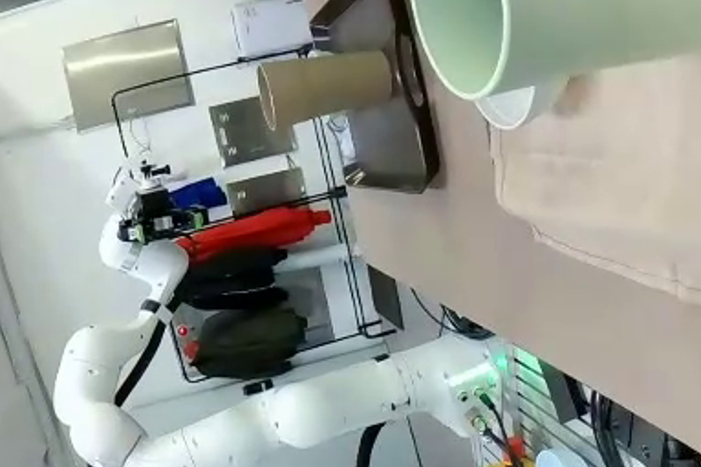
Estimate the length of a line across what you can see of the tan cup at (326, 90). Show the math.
Physical span ~ 7.1 cm
Endpoints: (323, 57), (329, 114)
Span in pixels = sqrt((329 - 323)**2 + (114 - 57)**2) = 57 px
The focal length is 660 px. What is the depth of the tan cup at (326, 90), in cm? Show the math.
Depth = focal length * physical span / span in pixels = 660 * 7.1 / 57 = 82.2 cm
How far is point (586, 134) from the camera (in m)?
0.42
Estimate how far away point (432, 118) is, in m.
0.72
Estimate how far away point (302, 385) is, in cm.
106.1
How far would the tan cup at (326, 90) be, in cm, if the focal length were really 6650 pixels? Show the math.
Depth = focal length * physical span / span in pixels = 6650 * 7.1 / 57 = 828.3 cm
